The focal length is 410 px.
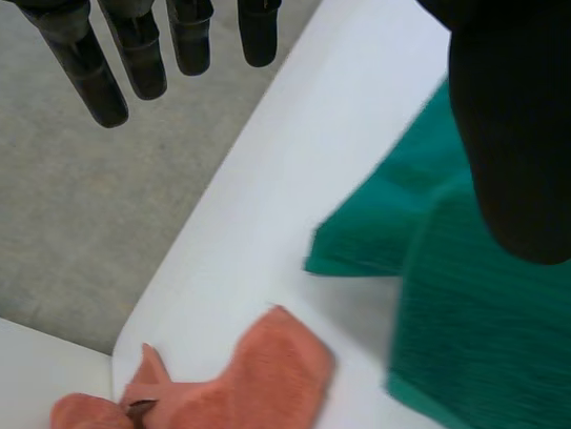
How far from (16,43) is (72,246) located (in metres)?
0.305

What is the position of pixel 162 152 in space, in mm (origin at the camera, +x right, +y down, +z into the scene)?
(-203, -101, 672)

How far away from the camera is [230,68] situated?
0.688m

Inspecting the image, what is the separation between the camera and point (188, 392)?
0.339 m

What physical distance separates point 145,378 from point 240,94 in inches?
18.37

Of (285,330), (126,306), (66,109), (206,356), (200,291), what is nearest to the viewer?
(285,330)

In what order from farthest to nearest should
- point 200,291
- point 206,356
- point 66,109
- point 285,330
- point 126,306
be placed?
point 126,306 → point 66,109 → point 200,291 → point 206,356 → point 285,330

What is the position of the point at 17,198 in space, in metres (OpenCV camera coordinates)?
(-0.402, -0.025, 0.600)

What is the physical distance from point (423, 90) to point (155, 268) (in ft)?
1.748

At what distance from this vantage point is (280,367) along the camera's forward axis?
0.850 ft

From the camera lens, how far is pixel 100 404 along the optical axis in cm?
43.8

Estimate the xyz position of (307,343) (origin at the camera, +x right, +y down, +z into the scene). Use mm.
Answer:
(13, 79, 253)

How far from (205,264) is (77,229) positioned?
0.829ft

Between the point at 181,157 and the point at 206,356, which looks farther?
the point at 181,157

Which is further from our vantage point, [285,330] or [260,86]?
[260,86]

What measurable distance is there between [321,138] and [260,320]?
0.248 metres

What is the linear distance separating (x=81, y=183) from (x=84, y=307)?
210 millimetres

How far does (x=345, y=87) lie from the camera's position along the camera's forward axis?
471 mm

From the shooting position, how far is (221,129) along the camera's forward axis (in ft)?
2.307

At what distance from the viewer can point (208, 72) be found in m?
0.674

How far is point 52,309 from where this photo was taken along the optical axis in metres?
0.654

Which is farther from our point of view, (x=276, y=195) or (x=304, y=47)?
(x=304, y=47)

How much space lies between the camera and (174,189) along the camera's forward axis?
693 mm
